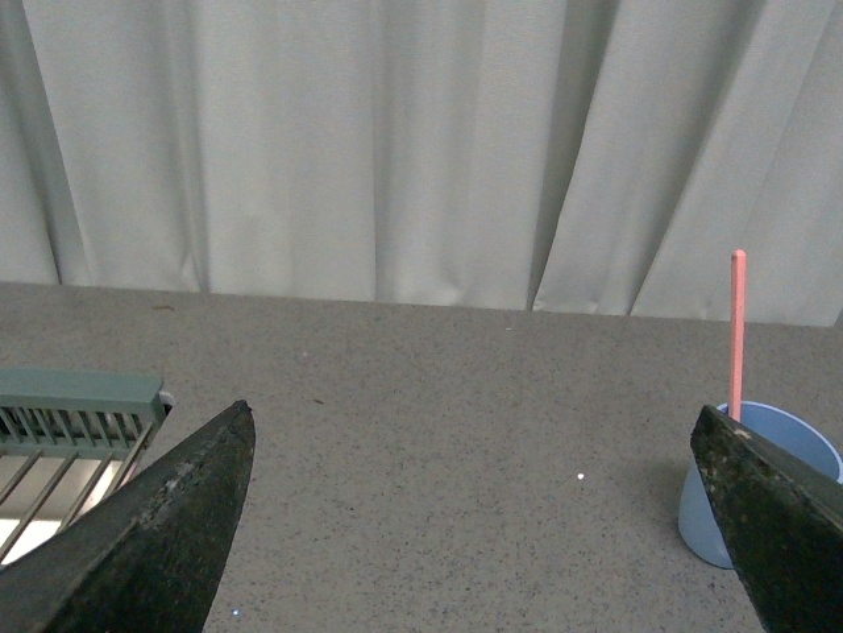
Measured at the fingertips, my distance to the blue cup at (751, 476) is 1.9 inches.
